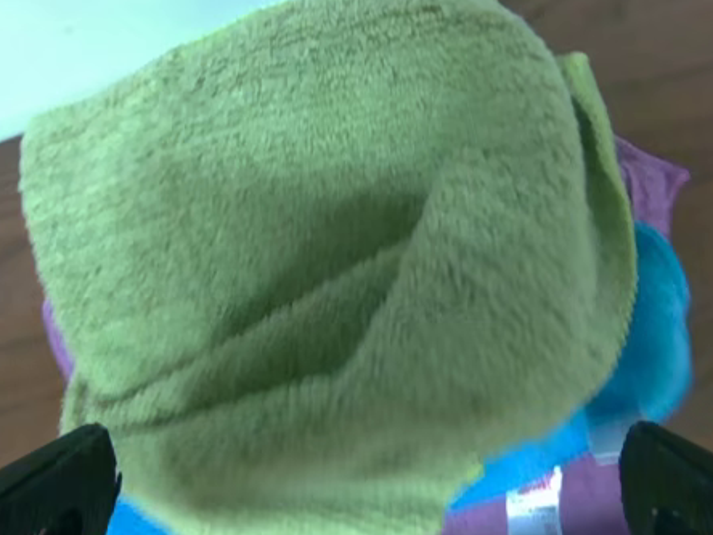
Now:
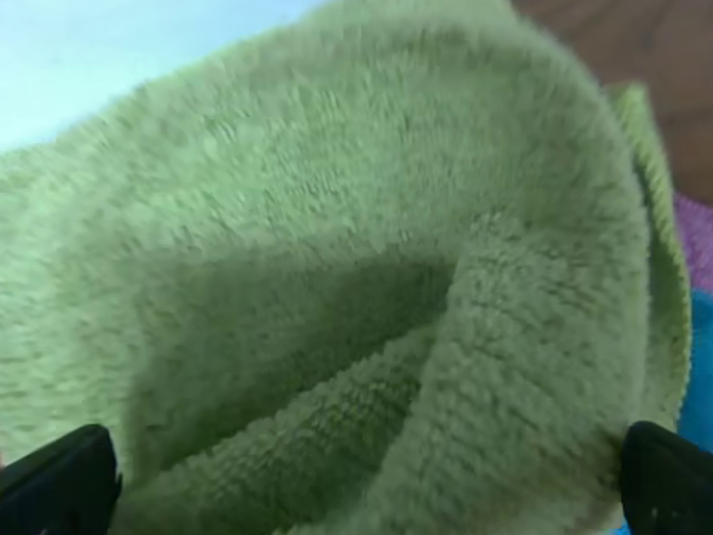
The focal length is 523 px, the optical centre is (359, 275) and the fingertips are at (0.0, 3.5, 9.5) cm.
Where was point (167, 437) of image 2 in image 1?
[207, 328]
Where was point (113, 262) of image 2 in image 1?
[162, 191]
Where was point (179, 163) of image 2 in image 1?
[214, 110]
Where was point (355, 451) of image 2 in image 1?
[352, 327]
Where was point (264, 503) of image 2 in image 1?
[283, 370]
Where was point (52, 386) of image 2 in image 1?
[111, 294]
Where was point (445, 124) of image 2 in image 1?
[425, 77]
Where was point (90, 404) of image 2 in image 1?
[145, 305]
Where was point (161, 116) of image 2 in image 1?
[195, 73]
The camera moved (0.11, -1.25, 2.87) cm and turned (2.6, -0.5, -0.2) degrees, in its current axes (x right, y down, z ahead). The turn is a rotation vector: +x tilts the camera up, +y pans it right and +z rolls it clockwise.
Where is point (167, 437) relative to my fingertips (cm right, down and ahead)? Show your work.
Same point in image 1: (207, 328)
Lens distortion: small
Without the rotation = (207, 328) rotated by (-2.6, 0.5, 0.2) degrees = (211, 351)
Shift in y = 351 - 437 = -86 px
Pixels from centre = 351 - 275 = 76 px
Depth = (focal length * move down - pixels from centre * move ahead) / shift = (523 * (-1.25) - 76 * 2.87) / (-86) = (-653.75 - 218.12) / (-86) = -871.87 / (-86) = 10.1 cm
Right of the camera = (x - centre x) * depth / focal length = (167 - 359) * 10.1 / 523 = -3.7 cm
Down from the camera = (y - centre y) * depth / focal length = (437 - 275) * 10.1 / 523 = 3.1 cm
From the fingertips = (right, down, depth) - fingertips = (-3.7, 3.1, 10.1) - (0.0, 3.5, 9.5) = (-3.7, -0.4, 0.6) cm
Would closing now pinch that exact spot? maybe
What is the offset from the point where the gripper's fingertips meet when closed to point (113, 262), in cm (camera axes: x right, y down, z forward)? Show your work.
Same point in image 1: (162, 191)
Lens distortion: small
Without the rotation = (162, 191) rotated by (-2.6, 0.5, 0.2) degrees = (169, 215)
Shift in x = 169 - 113 = 56 px
Pixels from centre = 169 - 359 = -190 px
Depth = (focal length * move right - pixels from centre * move ahead) / shift = (523 * 0.11 - (-190) * 2.87) / 56 = (57.53 - (-545.3)) / 56 = 602.83 / 56 = 10.8 cm
Right of the camera = (x - centre x) * depth / focal length = (113 - 359) * 10.8 / 523 = -5.1 cm
Down from the camera = (y - centre y) * depth / focal length = (262 - 275) * 10.8 / 523 = -0.3 cm
From the fingertips = (right, down, depth) - fingertips = (-5.1, -0.3, 10.8) - (0.0, 3.5, 9.5) = (-5.1, -3.8, 1.3) cm
Would closing now pinch that exact spot? no
